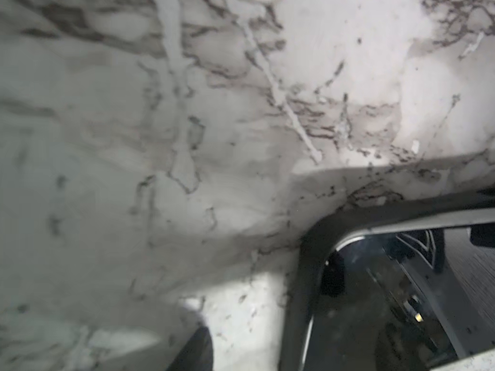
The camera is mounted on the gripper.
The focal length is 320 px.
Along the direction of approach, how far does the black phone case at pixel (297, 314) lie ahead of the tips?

1 centimetre

